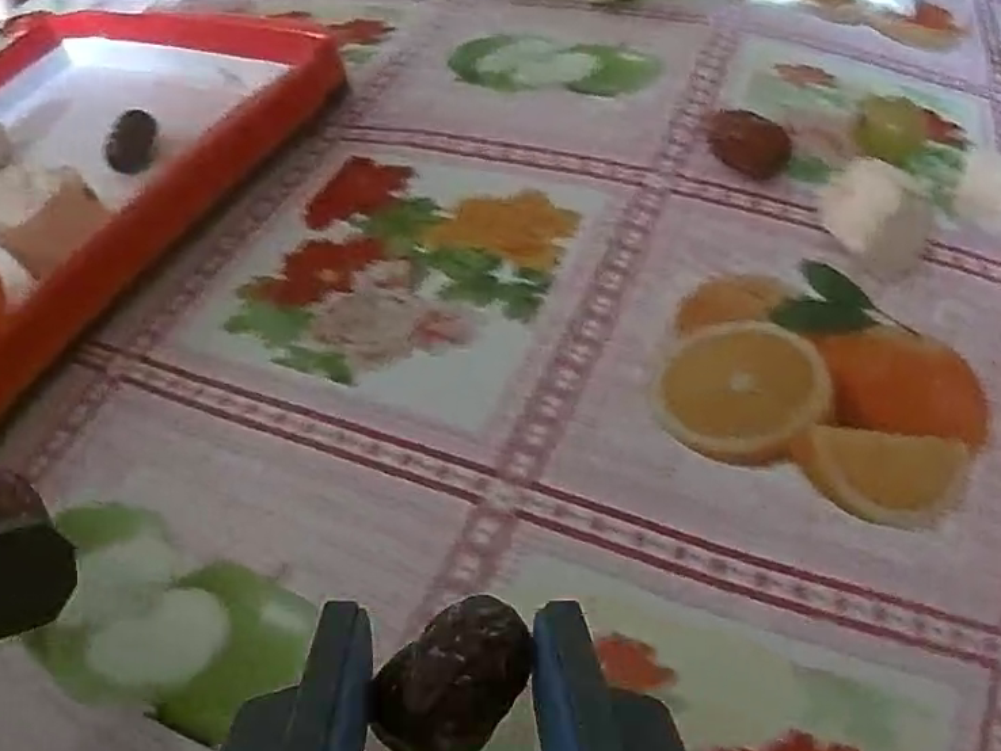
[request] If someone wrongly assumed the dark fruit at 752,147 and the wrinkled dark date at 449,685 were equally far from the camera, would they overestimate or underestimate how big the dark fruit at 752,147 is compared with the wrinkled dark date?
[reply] underestimate
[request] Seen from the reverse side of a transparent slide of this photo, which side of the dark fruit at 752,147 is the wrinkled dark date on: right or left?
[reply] right
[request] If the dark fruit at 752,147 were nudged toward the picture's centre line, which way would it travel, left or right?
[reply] left
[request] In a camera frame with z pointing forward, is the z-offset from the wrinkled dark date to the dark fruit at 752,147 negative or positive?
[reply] positive
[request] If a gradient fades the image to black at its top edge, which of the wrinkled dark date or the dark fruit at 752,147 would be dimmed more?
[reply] the dark fruit
